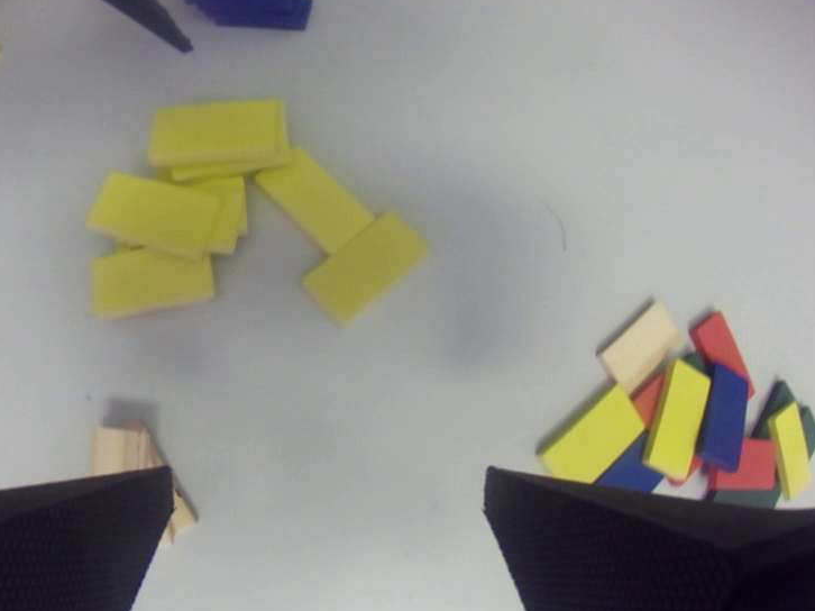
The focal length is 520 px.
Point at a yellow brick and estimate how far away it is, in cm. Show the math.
Pixel: (382, 254)
Opposite edges: (347, 243), (385, 290)
Size in the image = √((385 − 347)² + (290 − 243)²) = 60 px
Physical size ≈ 2.1 cm
Depth = focal length × physical size ÷ size in the image = 520 × 2.1 ÷ 60 = 18.2 cm
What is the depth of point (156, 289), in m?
0.160
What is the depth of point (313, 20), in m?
0.201
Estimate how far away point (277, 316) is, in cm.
17.2
